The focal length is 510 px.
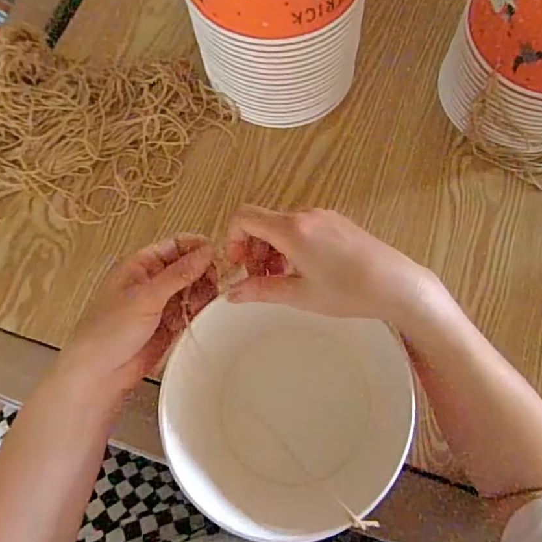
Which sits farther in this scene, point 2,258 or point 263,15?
point 2,258

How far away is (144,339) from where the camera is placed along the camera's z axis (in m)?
0.345

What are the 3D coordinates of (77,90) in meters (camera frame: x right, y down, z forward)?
(-0.195, -0.187, 0.528)

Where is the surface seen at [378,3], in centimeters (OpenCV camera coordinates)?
(12.9, -32.3, 57.1)

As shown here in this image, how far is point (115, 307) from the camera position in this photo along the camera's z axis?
0.341m

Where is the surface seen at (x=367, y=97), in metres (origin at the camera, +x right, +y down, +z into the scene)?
(0.108, -0.194, 0.538)

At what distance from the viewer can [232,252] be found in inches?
14.04

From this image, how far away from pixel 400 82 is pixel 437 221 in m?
0.168

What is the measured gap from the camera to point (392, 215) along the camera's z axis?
502 millimetres

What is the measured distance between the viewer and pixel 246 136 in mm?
529

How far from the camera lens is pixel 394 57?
0.549 meters

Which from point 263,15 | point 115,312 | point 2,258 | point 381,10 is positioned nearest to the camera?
point 115,312

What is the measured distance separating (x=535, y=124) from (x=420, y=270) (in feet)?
0.807

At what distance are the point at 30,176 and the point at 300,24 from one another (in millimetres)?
304

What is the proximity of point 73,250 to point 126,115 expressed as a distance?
14.5 cm

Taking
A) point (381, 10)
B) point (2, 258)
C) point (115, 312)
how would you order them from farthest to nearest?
1. point (381, 10)
2. point (2, 258)
3. point (115, 312)

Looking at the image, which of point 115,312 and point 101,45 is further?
point 101,45

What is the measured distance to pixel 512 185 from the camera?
50.0 centimetres

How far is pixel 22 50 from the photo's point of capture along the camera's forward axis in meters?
0.541

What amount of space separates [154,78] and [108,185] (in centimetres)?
12.2

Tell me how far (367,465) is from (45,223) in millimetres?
379

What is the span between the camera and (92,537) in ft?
1.875

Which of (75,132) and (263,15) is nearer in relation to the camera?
(263,15)
